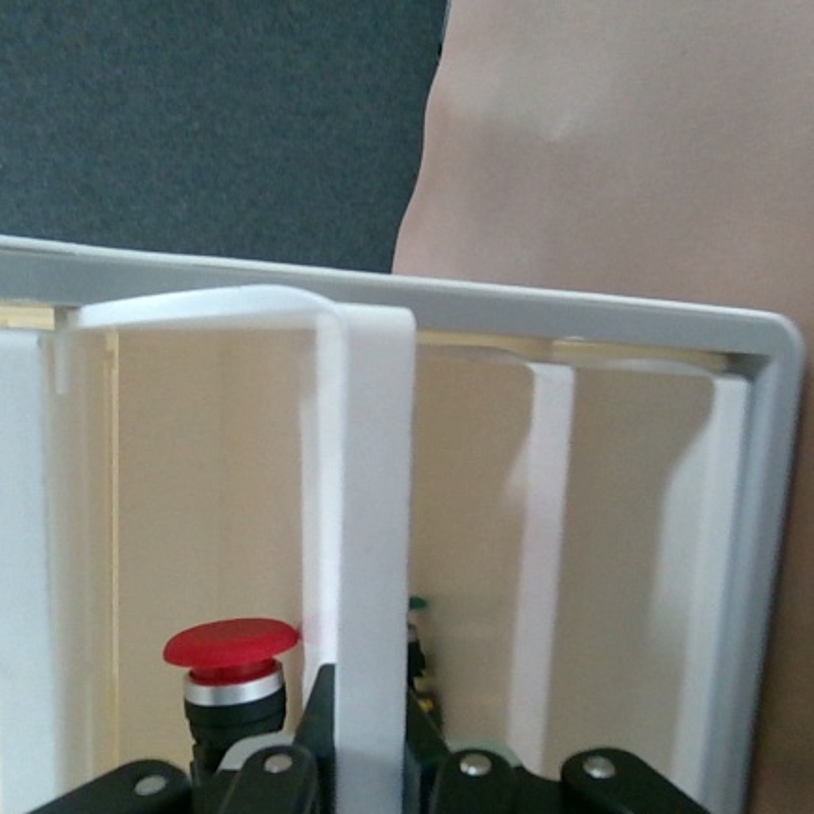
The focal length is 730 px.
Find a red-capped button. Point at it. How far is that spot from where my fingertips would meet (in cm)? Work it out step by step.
Where the fingertips would meet: at (368, 734), depth ~ 16.4 cm
Red-capped button: at (226, 653), depth ~ 20.6 cm
Ahead = object depth - fingertip depth = 20.6 - 16.4 = 4.2 cm
Right of the fingertips ~ -4.3 cm
Down from the fingertips ~ -0.7 cm
Distance = sqrt(ahead**2 + right**2 + down**2) = sqrt(4.2**2 + (-4.3)**2 + (-0.7)**2) = 6.1 cm
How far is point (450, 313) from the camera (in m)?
0.18
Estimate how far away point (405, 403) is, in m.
0.12
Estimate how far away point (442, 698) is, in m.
0.28
